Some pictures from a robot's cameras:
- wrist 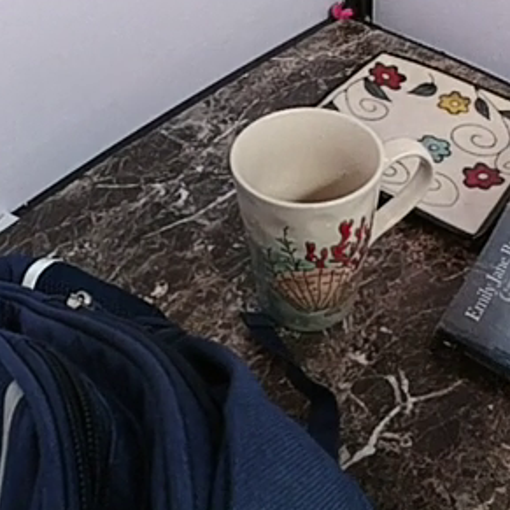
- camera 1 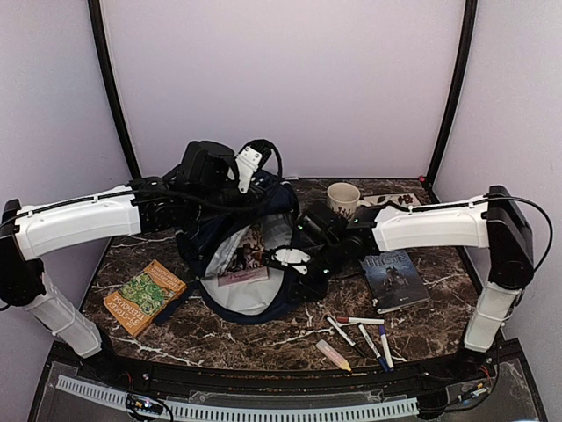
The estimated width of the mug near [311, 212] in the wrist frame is 11 centimeters.
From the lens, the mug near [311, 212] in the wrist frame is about 32 centimeters away.
